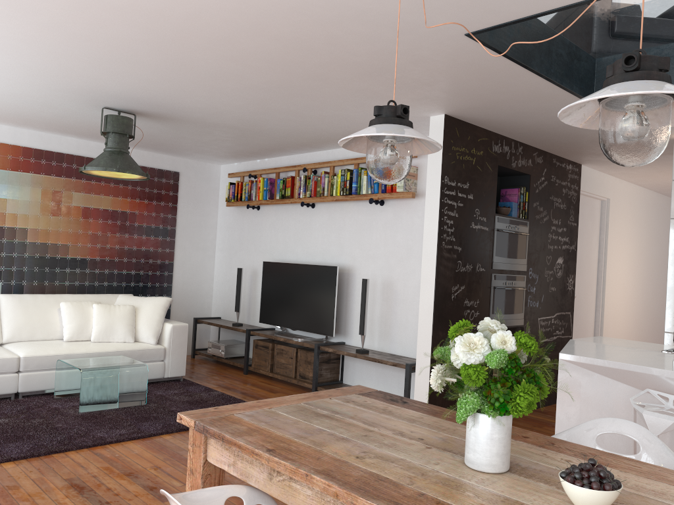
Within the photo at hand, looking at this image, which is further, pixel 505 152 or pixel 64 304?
pixel 64 304

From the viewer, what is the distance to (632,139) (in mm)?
1432

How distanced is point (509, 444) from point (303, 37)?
2.33 m

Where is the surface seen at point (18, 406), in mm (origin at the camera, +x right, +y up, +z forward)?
(-2516, -1220, 4614)

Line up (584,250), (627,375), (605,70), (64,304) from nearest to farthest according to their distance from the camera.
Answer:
(627,375) < (605,70) < (64,304) < (584,250)

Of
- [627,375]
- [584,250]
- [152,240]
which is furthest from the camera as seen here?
[152,240]

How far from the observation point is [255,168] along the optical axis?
23.6ft

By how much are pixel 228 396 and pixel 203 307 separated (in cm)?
250

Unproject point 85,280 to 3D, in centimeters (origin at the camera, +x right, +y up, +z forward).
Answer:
(-283, -31, 657)

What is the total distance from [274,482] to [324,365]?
13.3 ft

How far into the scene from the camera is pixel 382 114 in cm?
206

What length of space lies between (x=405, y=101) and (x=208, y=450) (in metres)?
2.97

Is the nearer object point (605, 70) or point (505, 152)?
point (605, 70)

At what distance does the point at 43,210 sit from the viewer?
6.25 m

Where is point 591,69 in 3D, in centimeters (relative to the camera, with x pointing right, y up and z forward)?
(171, 124, 393)

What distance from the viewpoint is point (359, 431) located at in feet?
6.62

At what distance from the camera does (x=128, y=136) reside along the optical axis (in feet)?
16.2

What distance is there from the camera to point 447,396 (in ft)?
5.81

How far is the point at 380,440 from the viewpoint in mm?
1936

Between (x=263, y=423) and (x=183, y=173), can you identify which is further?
(x=183, y=173)

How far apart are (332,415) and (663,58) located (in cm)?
157

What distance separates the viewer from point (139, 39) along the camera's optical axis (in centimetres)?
331

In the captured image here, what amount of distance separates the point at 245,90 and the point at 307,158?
7.66ft
